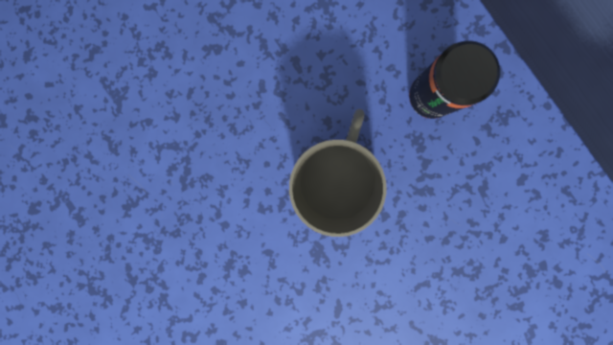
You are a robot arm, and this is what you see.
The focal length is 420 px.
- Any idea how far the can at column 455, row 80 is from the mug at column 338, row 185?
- 0.187 m or so.
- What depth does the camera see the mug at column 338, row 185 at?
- 0.484 m.
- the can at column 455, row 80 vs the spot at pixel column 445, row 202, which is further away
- The more distant is the spot at pixel column 445, row 202.
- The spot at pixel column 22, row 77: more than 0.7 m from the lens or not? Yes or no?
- no
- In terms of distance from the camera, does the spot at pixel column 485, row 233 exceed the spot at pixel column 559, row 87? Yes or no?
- no
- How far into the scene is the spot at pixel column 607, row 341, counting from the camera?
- Around 0.473 m.
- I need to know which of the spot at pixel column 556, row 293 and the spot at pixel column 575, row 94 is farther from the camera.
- the spot at pixel column 575, row 94
